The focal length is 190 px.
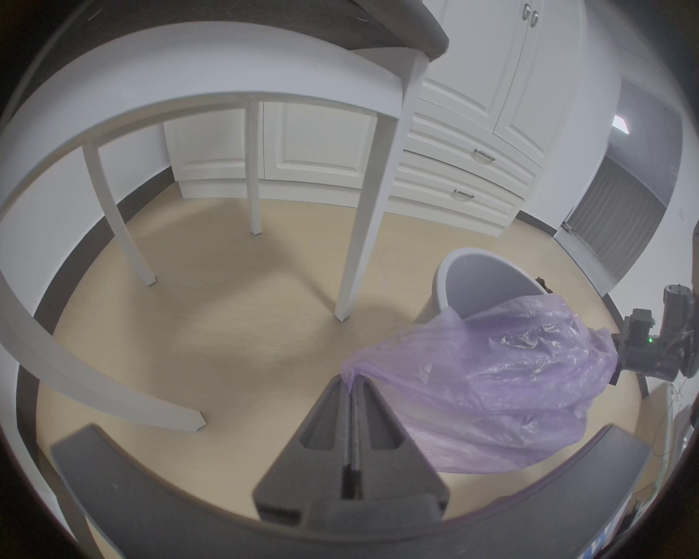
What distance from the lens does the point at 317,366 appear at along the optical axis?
1.034 ft

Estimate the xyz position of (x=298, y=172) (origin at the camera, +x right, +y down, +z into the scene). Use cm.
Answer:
(-18.0, -38.6, 60.7)

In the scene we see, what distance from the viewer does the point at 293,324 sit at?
36.1cm

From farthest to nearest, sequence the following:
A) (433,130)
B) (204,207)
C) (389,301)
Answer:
(204,207) → (433,130) → (389,301)

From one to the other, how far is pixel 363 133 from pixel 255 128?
1.162 feet

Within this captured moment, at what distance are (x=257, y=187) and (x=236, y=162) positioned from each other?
26.9 centimetres

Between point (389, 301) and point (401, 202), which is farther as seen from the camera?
point (401, 202)

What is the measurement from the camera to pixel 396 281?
0.499m

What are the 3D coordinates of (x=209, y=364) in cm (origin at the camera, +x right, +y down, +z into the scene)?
(-24.7, 15.0, 27.1)

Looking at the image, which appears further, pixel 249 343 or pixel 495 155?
pixel 495 155

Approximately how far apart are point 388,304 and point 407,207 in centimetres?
51.0

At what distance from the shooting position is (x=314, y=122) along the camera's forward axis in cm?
48.0

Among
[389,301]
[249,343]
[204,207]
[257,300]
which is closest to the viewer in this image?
[249,343]

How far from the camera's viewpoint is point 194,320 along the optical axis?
31.7 cm

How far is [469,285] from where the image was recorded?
0.820ft

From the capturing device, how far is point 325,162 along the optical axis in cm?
58.9

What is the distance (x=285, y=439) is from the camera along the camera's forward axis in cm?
22.5

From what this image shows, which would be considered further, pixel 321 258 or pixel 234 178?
pixel 234 178

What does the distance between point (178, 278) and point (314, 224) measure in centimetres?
43.2

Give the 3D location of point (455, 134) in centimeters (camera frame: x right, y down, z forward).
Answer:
(37.5, -51.4, 50.1)

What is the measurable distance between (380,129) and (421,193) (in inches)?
25.01

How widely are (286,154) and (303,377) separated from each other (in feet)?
2.174

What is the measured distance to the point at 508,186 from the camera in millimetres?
638
